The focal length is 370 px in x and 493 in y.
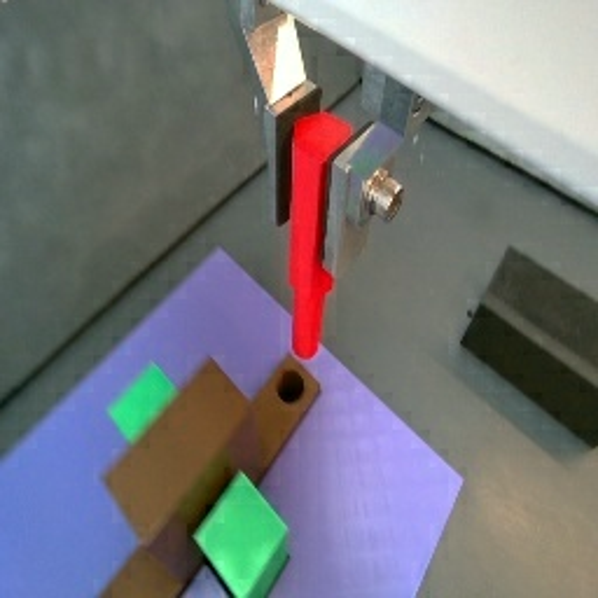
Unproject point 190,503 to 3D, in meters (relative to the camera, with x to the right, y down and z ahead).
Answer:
(-0.043, 0.065, 0.155)

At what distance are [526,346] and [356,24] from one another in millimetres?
293

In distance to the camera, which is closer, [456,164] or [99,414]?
[99,414]

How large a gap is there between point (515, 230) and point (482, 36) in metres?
0.420

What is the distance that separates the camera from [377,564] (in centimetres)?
20.7

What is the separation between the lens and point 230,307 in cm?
28.9

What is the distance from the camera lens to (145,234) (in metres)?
0.367

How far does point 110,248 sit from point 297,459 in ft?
0.784

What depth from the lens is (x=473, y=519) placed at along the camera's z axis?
27.0 centimetres

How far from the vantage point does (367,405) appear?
0.253 meters

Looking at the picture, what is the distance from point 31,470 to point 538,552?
347 mm

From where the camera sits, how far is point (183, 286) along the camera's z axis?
298mm

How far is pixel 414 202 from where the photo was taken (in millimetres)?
434

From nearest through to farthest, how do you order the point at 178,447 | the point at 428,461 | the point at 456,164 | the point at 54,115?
the point at 178,447, the point at 428,461, the point at 54,115, the point at 456,164

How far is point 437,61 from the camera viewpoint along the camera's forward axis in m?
0.064

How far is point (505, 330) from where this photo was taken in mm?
301

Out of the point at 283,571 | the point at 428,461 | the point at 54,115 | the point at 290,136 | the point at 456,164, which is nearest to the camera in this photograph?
the point at 290,136

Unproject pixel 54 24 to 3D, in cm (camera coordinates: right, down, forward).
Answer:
(-21.0, -18.4, 32.1)

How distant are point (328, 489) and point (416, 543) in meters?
0.056

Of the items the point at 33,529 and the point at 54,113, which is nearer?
the point at 33,529

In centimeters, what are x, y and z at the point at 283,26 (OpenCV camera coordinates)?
(-0.3, -6.9, 12.2)

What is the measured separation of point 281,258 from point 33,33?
0.263 meters
